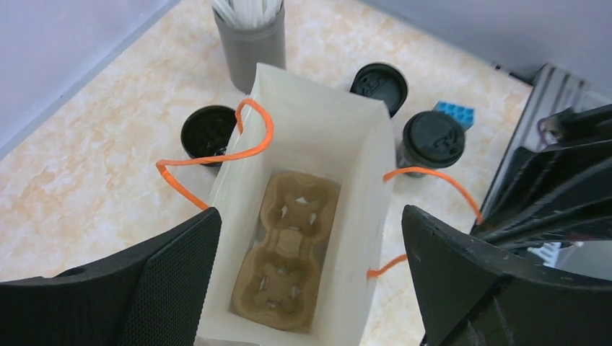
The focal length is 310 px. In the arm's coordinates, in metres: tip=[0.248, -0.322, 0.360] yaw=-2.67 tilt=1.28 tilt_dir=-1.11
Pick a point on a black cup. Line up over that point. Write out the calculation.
Black cup: at (432, 145)
Spot straight below the gripper: (303, 275)
Offset right in the image: about 0.179 m
Offset up in the image: about 0.170 m
Image right, in the arm's axes = (cos(yaw), sin(yaw)) = (cos(-2.67), sin(-2.67)) = (-0.891, -0.454)
Image up, in the arm's axes = (-sin(yaw), cos(yaw)) = (0.454, -0.891)
Move = offset right * image right + offset up * image up = 0.179 * (-0.891, -0.454) + 0.170 * (0.454, -0.891) = (-0.082, -0.233) m
Target = tip + move = (0.248, -0.322) + (-0.082, -0.233) = (0.166, -0.555) m
Length of the move = sqrt((-0.082)^2 + (-0.233)^2) = 0.247 m
Lined up before the move (within 0.02 m)? 0.247 >= 0.02, so no
